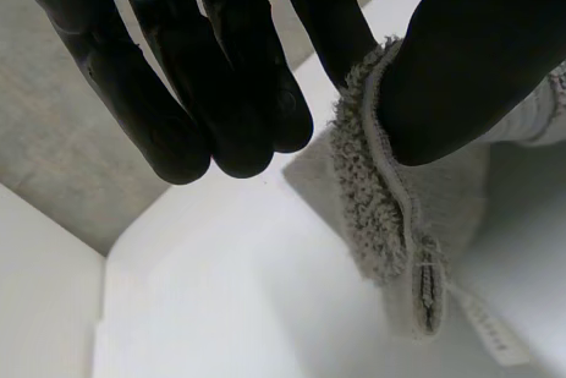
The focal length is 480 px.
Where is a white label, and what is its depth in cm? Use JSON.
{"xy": [503, 344], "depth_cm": 21.3}
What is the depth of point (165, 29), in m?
0.120
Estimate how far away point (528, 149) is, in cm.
27.5
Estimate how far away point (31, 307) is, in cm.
45.0
